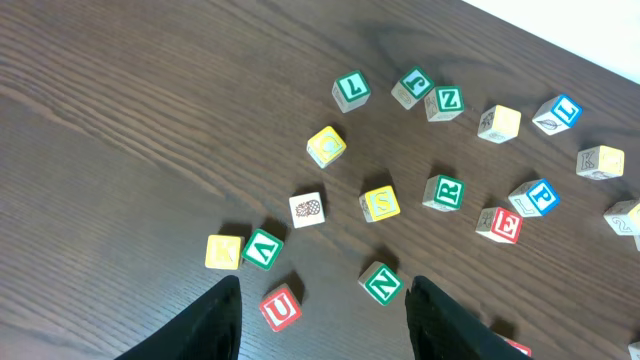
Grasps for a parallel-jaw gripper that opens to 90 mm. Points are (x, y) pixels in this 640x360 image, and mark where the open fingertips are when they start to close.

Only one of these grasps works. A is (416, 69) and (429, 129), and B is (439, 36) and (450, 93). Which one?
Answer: A

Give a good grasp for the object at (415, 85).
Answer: [[391, 80], [456, 123]]

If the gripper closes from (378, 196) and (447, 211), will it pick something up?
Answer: No

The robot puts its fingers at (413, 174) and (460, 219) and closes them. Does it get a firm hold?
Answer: Yes

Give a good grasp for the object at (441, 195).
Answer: [[410, 183], [468, 201]]

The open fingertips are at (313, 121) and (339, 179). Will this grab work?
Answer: Yes

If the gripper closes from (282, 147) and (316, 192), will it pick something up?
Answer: No

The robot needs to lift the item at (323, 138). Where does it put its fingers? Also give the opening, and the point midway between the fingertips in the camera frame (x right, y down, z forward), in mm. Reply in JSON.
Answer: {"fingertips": [[305, 165], [343, 136]], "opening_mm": 52, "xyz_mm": [2, -32, 354]}

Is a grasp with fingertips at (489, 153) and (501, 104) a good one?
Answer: Yes

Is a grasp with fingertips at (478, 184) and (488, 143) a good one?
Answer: No

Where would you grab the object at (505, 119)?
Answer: [[486, 96], [498, 162]]

